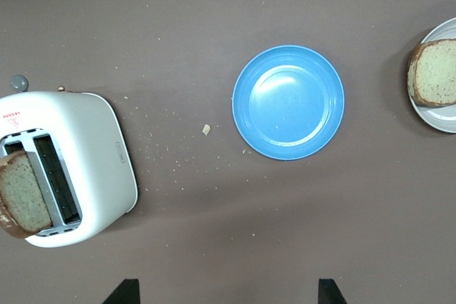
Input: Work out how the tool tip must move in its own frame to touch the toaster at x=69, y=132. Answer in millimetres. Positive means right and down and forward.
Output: -237, -92, 255
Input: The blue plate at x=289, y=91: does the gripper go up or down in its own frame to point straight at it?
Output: up
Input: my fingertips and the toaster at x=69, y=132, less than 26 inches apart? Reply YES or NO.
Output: YES.
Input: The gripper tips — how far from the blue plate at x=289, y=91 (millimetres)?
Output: 440
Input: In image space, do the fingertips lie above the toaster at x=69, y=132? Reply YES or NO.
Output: NO.
